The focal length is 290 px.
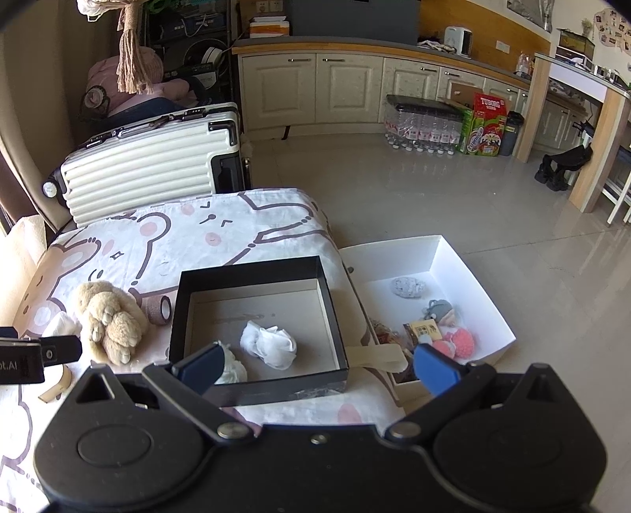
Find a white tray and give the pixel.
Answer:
(465, 268)

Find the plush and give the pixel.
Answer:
(108, 315)

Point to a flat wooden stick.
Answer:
(374, 355)

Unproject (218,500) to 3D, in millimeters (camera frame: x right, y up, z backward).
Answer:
(-17, -40, -39)

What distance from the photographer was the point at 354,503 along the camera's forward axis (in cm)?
3.9

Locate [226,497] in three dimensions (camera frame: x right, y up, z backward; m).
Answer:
(-0.016, -0.040, -0.040)

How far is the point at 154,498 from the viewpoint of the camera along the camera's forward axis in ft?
0.12

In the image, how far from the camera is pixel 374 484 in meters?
0.04

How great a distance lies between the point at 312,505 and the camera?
39mm

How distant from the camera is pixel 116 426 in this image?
0.169 feet

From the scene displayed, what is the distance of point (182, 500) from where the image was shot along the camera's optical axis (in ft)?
0.12

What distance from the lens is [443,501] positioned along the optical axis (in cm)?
3.8

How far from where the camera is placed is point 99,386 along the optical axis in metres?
0.07
